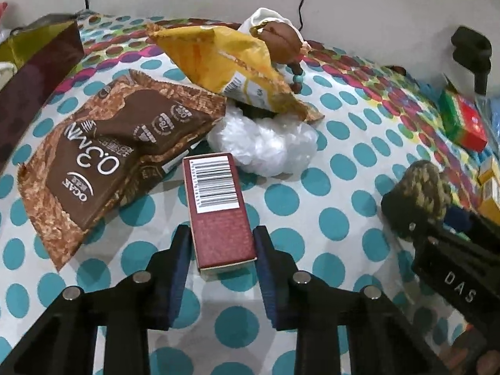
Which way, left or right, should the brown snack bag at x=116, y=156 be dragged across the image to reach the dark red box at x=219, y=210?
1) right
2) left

1

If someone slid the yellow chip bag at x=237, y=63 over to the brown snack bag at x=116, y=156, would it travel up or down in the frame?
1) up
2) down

2

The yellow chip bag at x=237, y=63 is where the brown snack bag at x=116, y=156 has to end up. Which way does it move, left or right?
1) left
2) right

2

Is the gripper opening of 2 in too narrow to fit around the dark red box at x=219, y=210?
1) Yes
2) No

2

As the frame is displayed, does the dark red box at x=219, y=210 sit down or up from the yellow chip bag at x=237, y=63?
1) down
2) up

1

